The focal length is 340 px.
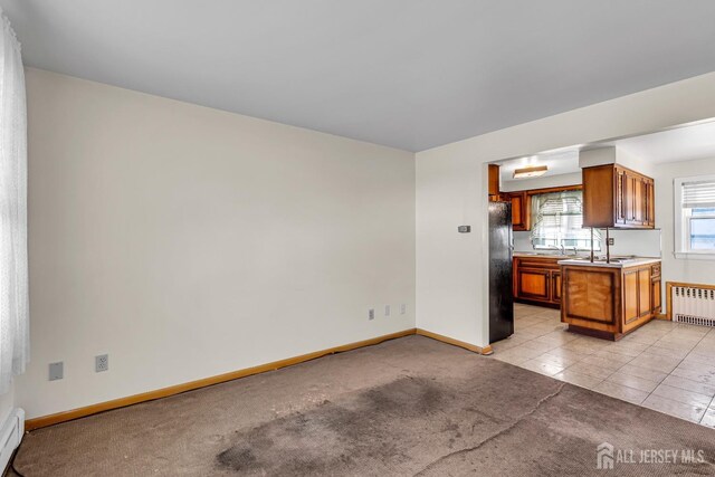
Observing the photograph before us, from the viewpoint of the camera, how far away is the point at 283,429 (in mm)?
2389

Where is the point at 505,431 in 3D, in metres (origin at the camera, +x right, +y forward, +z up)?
(1.01, 2.34, -1.32)

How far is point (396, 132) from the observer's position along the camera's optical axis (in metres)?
3.80

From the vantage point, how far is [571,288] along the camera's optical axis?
15.4ft

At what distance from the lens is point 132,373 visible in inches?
107

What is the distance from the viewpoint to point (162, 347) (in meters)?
2.83

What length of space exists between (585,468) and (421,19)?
8.81ft

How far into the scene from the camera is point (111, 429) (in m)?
2.38

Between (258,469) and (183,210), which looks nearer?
(258,469)

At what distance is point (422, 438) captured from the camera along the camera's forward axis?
228cm

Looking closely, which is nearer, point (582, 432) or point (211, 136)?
point (582, 432)

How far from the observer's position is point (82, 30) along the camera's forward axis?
6.37ft

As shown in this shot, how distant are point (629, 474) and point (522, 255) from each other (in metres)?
4.98

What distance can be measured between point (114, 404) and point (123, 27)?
8.59 ft

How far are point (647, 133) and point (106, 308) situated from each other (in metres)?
4.46

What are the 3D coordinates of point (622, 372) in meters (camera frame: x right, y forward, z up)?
(2.58, 3.33, -1.30)

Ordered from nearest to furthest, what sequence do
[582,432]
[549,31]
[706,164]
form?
1. [549,31]
2. [582,432]
3. [706,164]

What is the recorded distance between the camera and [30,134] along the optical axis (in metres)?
2.38

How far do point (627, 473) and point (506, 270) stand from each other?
2.71 metres

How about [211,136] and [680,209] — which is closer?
[211,136]

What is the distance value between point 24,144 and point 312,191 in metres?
2.27

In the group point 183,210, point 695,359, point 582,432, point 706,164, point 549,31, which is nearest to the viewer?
point 549,31

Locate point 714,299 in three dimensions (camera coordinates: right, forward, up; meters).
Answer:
(5.02, 4.82, -0.86)
